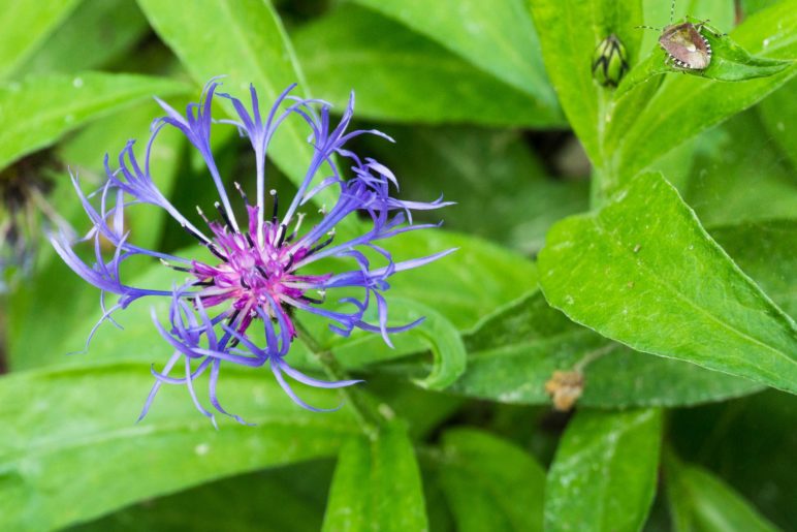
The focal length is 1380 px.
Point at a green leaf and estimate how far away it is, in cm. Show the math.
Location: (571, 347)
Opposite edges: (466, 344), (757, 390)
Size in pixels = sqrt((757 - 466)^2 + (390 - 344)^2) = 295 px
Physical size ≈ 5.3 cm
Distance from the camera = focal length * physical size / size in pixels = 1380 * 5.3 / 295 = 24.8 cm
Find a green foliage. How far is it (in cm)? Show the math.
Location: (672, 279)
Opposite edges: (556, 225), (796, 362)
Size in pixels = sqrt((796 - 556)^2 + (362 - 225)^2) = 276 px
Physical size ≈ 4.1 cm
Distance from the camera = focal length * physical size / size in pixels = 1380 * 4.1 / 276 = 20.5 cm
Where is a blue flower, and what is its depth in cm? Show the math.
Location: (252, 248)
Opposite edges: (85, 279), (444, 205)
Size in pixels = sqrt((444 - 85)^2 + (279 - 205)^2) = 367 px
Physical size ≈ 5.6 cm
Distance from the camera = focal length * physical size / size in pixels = 1380 * 5.6 / 367 = 21.1 cm
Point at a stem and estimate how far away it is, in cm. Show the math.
Location: (604, 168)
Opposite edges: (600, 207), (605, 90)
Size in pixels = sqrt((605 - 600)^2 + (207 - 90)^2) = 117 px
Physical size ≈ 2.1 cm
Distance from the camera = focal length * physical size / size in pixels = 1380 * 2.1 / 117 = 24.8 cm
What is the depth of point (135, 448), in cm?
25.5
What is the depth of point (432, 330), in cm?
22.5
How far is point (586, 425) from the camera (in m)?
0.26
